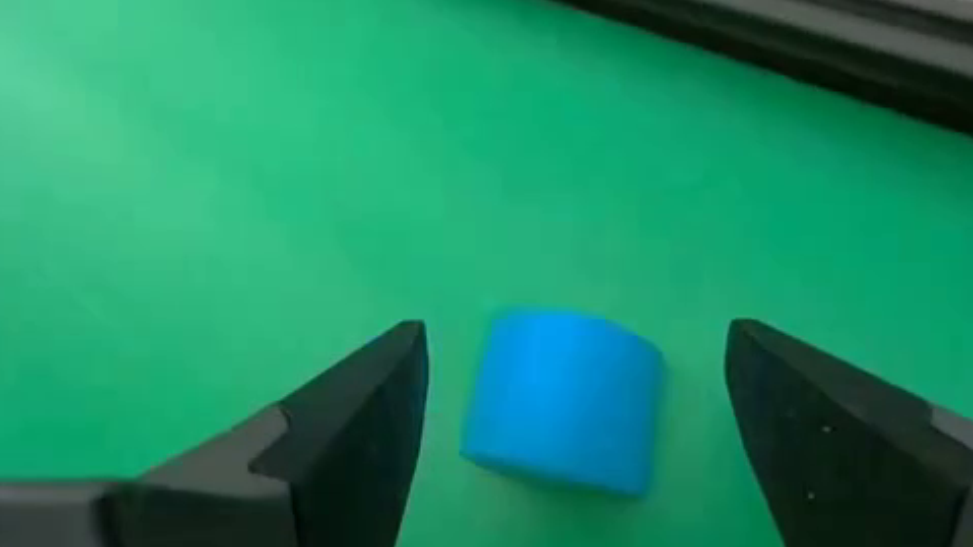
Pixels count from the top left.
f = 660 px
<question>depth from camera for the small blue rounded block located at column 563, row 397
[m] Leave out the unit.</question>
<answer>0.117</answer>
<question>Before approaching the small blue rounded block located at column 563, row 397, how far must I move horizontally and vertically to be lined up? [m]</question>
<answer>left 0.001 / down 0.013</answer>
